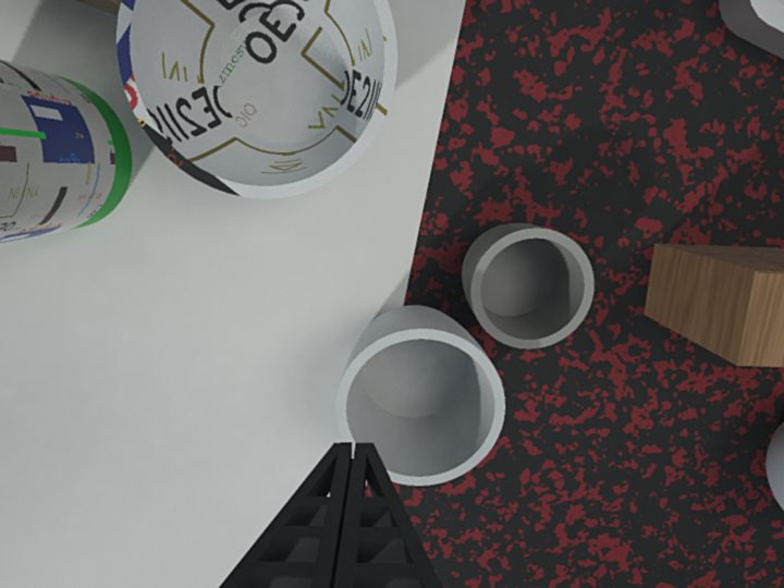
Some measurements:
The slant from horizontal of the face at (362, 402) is 84 deg.
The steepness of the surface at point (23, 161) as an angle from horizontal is 90 deg.
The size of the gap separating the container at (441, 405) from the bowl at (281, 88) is 0.058 metres.
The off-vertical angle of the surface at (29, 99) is 0 deg.
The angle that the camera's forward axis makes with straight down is 13 deg.
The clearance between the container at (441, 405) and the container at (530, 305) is 0.006 metres.
